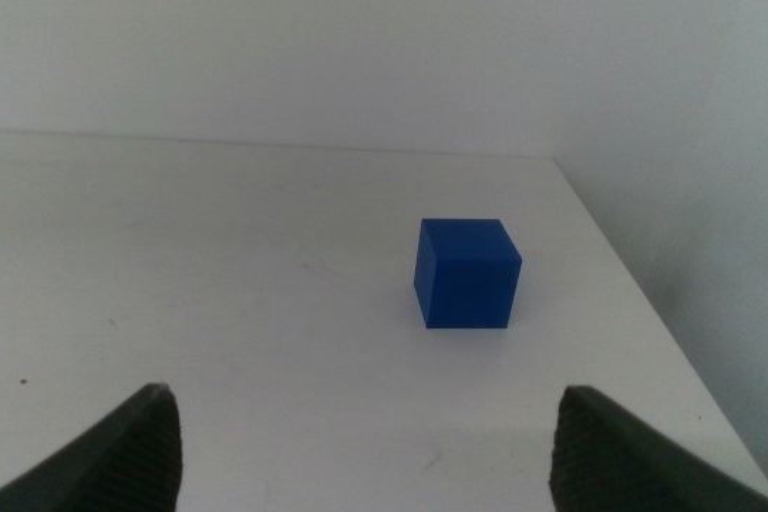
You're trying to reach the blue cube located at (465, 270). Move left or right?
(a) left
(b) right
(b) right
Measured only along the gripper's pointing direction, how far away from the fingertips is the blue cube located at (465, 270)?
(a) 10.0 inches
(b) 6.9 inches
(a) 10.0 inches
